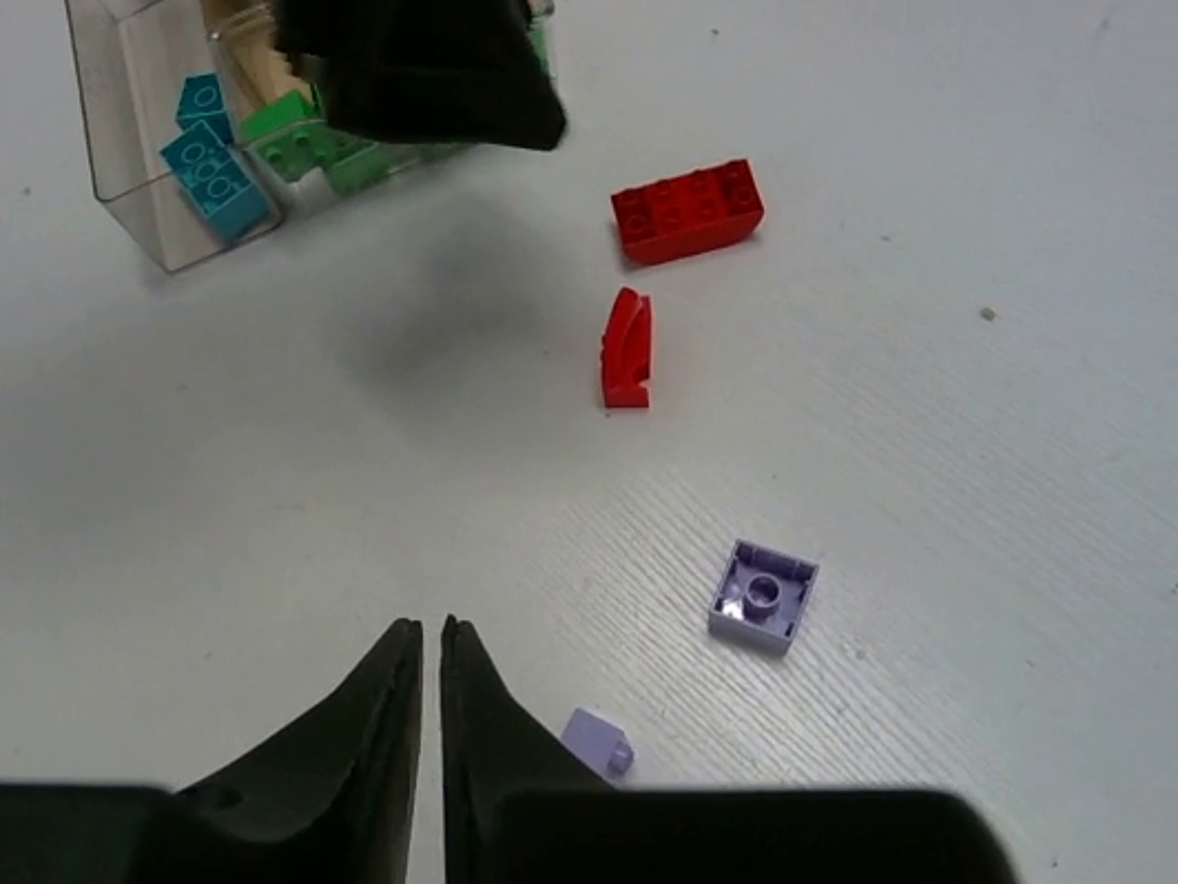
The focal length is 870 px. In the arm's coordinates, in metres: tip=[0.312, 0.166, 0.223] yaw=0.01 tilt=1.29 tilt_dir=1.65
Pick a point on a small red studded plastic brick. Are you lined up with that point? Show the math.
Small red studded plastic brick: at (698, 211)
Where the gripper would land, going straight down: (569, 788)
Gap right in the picture ≈ 0.069 m
Gap up in the picture ≈ 0.246 m
Picture right, in the arm's axes = (cos(yaw), sin(yaw)) = (cos(0.01), sin(0.01)) = (1.000, 0.010)
Picture up, in the arm's axes = (-sin(yaw), cos(yaw)) = (-0.010, 1.000)
Move = gap right · picture right + gap up · picture up = 0.069 · (1.000, 0.010) + 0.246 · (-0.010, 1.000) = (0.067, 0.247) m
Goal = tip + move = (0.312, 0.166) + (0.067, 0.247) = (0.379, 0.413) m
Distance to move = √(0.067² + 0.247²) = 0.256 m
Lined up (within 0.02 m)? 0.256 ≥ 0.02, so no
